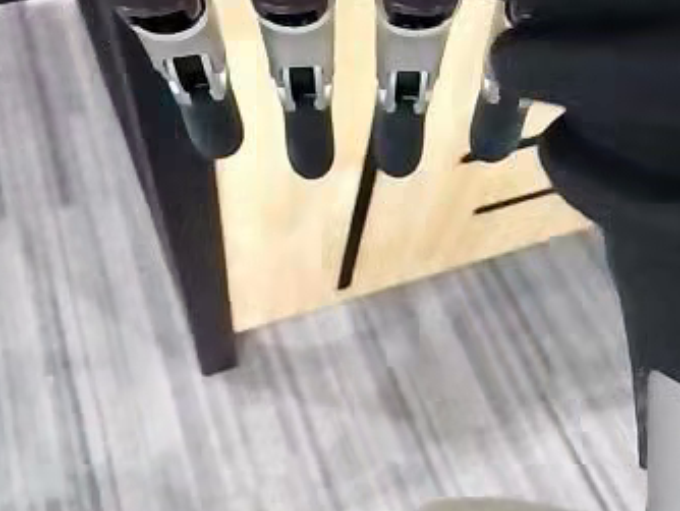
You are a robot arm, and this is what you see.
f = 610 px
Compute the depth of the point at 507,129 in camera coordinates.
164 mm
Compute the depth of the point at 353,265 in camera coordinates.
597 mm
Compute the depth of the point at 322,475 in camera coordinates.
606 mm
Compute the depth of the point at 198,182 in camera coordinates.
400 mm
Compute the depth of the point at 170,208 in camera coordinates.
410 mm
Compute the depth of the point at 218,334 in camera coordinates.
580 mm
